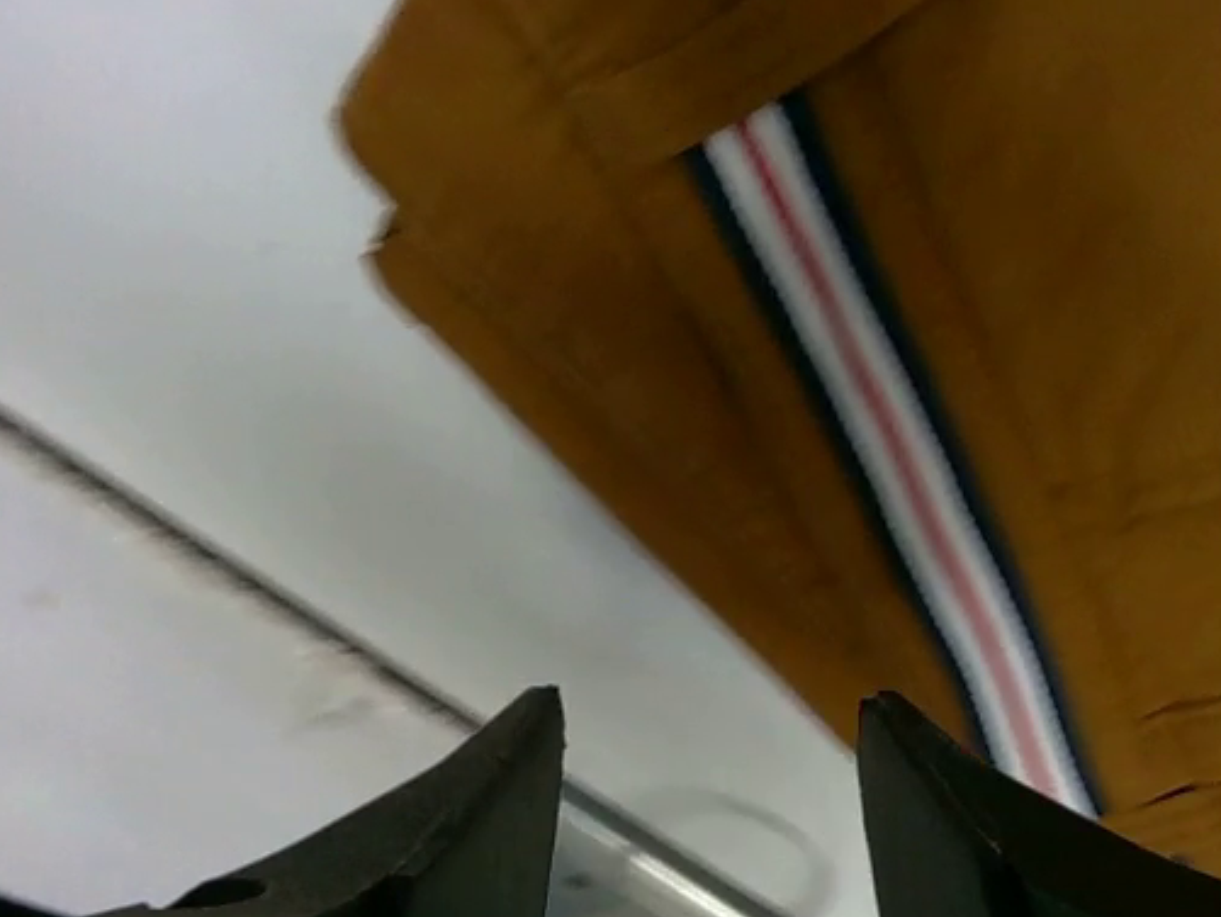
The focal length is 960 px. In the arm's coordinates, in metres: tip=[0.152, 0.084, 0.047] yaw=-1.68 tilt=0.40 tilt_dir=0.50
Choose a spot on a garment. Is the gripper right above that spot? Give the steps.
Garment: pixel (1013, 334)
Going straight down, the gripper lands at: (759, 579)
Error right in the image ~ 0.038 m
Error up in the image ~ 0.054 m
Image right, in the arm's axes = (cos(yaw), sin(yaw)) = (cos(-1.68), sin(-1.68)) = (-0.109, -0.994)
Image up, in the arm's axes = (-sin(yaw), cos(yaw)) = (0.994, -0.109)
Move = error right * image right + error up * image up = 0.038 * (-0.109, -0.994) + 0.054 * (0.994, -0.109) = (0.050, -0.044) m
New position = tip + move = (0.152, 0.084) + (0.050, -0.044) = (0.202, 0.040) m
Length of the move = sqrt(0.050**2 + (-0.044)**2) = 0.067 m
Lined up (within 0.02 m)? 0.067 >= 0.02, so no
